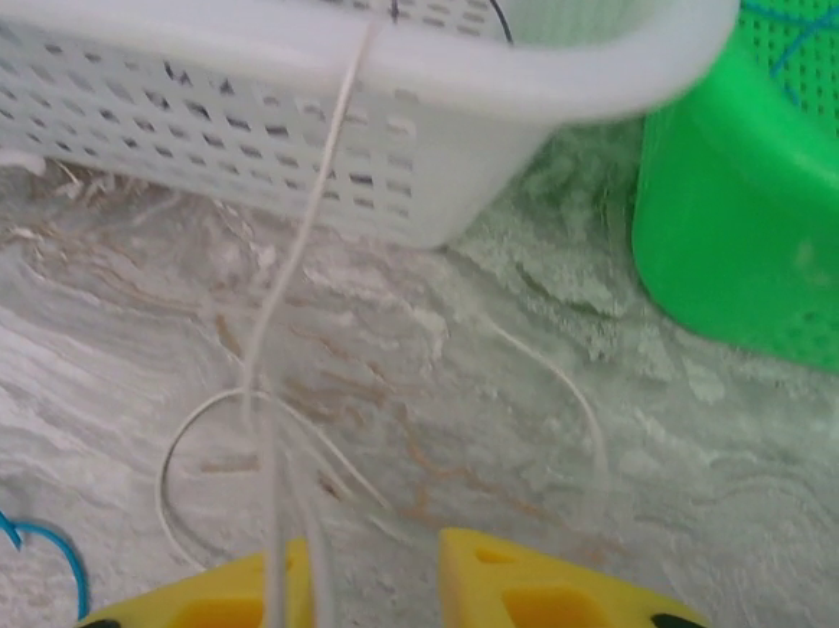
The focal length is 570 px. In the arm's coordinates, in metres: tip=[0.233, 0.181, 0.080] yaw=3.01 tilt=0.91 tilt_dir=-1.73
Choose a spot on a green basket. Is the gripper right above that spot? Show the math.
Green basket: at (734, 238)
Where the gripper would land: (380, 587)
Offset right in the picture ≈ 0.084 m
Offset up in the picture ≈ 0.071 m
Picture right, in the arm's axes = (cos(yaw), sin(yaw)) = (cos(3.01), sin(3.01)) = (-0.991, 0.131)
Picture up, in the arm's axes = (-sin(yaw), cos(yaw)) = (-0.131, -0.991)
Move = offset right * picture right + offset up * picture up = 0.084 * (-0.991, 0.131) + 0.071 * (-0.131, -0.991) = (-0.093, -0.059) m
Target = tip + move = (0.233, 0.181) + (-0.093, -0.059) = (0.140, 0.122) m
Distance to move = sqrt((-0.093)^2 + (-0.059)^2) = 0.110 m
Lined up (within 0.02 m)? 0.110 >= 0.02, so no
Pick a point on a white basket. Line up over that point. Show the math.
White basket: at (206, 97)
Where the gripper would land: (380, 587)
Offset right in the picture ≈ -0.039 m
Offset up in the picture ≈ 0.100 m
Picture right, in the arm's axes = (cos(yaw), sin(yaw)) = (cos(3.01), sin(3.01)) = (-0.991, 0.131)
Picture up, in the arm's axes = (-sin(yaw), cos(yaw)) = (-0.131, -0.991)
Move = offset right * picture right + offset up * picture up = -0.039 * (-0.991, 0.131) + 0.100 * (-0.131, -0.991) = (0.026, -0.104) m
Target = tip + move = (0.233, 0.181) + (0.026, -0.104) = (0.259, 0.077) m
Distance to move = sqrt(0.026^2 + (-0.104)^2) = 0.107 m
Already lined up (within 0.02 m)? 0.107 >= 0.02, so no
